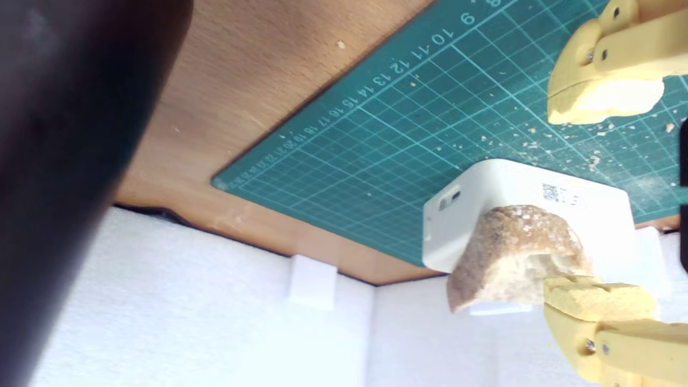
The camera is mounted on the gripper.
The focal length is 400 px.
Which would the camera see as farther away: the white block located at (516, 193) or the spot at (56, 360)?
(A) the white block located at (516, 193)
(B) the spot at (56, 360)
B

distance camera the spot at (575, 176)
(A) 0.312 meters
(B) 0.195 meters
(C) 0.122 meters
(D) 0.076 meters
A

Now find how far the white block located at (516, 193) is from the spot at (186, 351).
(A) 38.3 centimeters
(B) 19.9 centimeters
A

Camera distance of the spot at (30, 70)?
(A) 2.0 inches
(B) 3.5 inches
B

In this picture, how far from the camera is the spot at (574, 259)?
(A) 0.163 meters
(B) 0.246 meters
B

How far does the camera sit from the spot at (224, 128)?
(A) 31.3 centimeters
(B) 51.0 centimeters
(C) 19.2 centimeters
A

